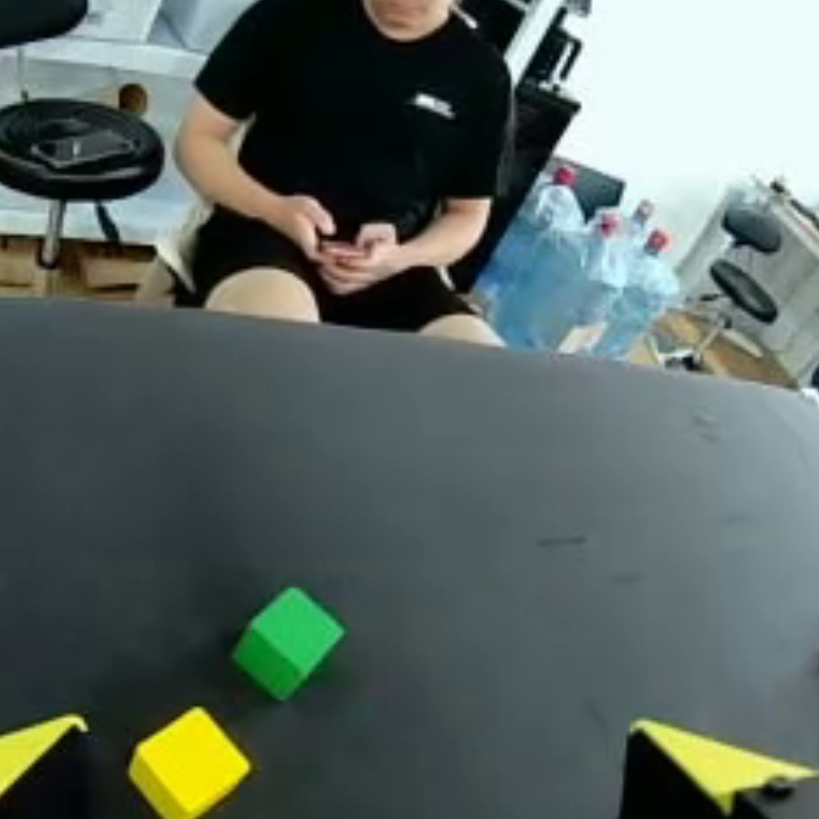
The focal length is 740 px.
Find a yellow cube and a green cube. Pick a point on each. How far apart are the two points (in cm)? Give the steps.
Yellow cube: pixel (187, 764), depth ≈ 23.7 cm
Green cube: pixel (288, 642), depth ≈ 28.8 cm
Gap across the image ≈ 4.6 cm
Depth gap = 28.8 - 23.7 = 5.1 cm
Total distance = √(gap across the image² + depth gap²) = √(4.6² + 5.1²) = 6.9 cm
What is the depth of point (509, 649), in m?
0.369
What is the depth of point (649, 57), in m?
2.137
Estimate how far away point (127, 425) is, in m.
0.370
